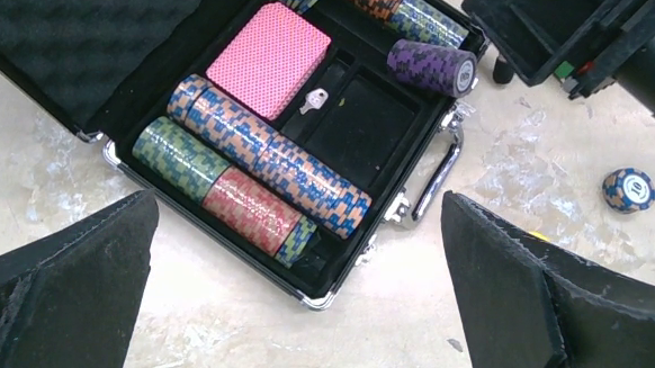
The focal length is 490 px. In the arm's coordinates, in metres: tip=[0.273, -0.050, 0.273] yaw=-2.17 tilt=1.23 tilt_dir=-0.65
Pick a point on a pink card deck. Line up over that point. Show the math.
Pink card deck: pixel (270, 60)
Spot straight below the gripper: (267, 269)
Error right in the image ≈ -0.004 m
Error up in the image ≈ 0.175 m
Image right, in the arm's axes = (cos(yaw), sin(yaw)) = (cos(-2.17), sin(-2.17)) = (-0.564, -0.826)
Image up, in the arm's axes = (-sin(yaw), cos(yaw)) = (0.826, -0.564)
Move = error right · image right + error up · image up = -0.004 · (-0.564, -0.826) + 0.175 · (0.826, -0.564) = (0.147, -0.095) m
Target = tip + move = (0.273, -0.050) + (0.147, -0.095) = (0.420, -0.145) m
Length of the move = √(0.147² + (-0.095)²) = 0.175 m
Lined up before the move (within 0.02 m)? 0.175 ≥ 0.02, so no
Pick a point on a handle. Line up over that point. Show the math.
Handle: pixel (437, 174)
Spot straight below the gripper: (267, 269)
Error right in the image ≈ 0.147 m
Error up in the image ≈ 0.086 m
Image right, in the arm's axes = (cos(yaw), sin(yaw)) = (cos(-2.17), sin(-2.17)) = (-0.564, -0.826)
Image up, in the arm's axes = (-sin(yaw), cos(yaw)) = (0.826, -0.564)
Move = error right · image right + error up · image up = 0.147 · (-0.564, -0.826) + 0.086 · (0.826, -0.564) = (-0.012, -0.170) m
Target = tip + move = (0.273, -0.050) + (-0.012, -0.170) = (0.261, -0.220) m
Length of the move = √((-0.012)² + (-0.170)²) = 0.170 m
Lined up before the move (within 0.02 m)? 0.170 ≥ 0.02, so no
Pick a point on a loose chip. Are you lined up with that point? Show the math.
Loose chip: pixel (628, 189)
Spot straight below the gripper: (267, 269)
Error right in the image ≈ 0.330 m
Error up in the image ≈ 0.077 m
Image right, in the arm's axes = (cos(yaw), sin(yaw)) = (cos(-2.17), sin(-2.17)) = (-0.564, -0.826)
Image up, in the arm's axes = (-sin(yaw), cos(yaw)) = (0.826, -0.564)
Move = error right · image right + error up · image up = 0.330 · (-0.564, -0.826) + 0.077 · (0.826, -0.564) = (-0.123, -0.316) m
Target = tip + move = (0.273, -0.050) + (-0.123, -0.316) = (0.150, -0.366) m
Length of the move = √((-0.123)² + (-0.316)²) = 0.339 m
Lined up (within 0.02 m)? 0.339 ≥ 0.02, so no
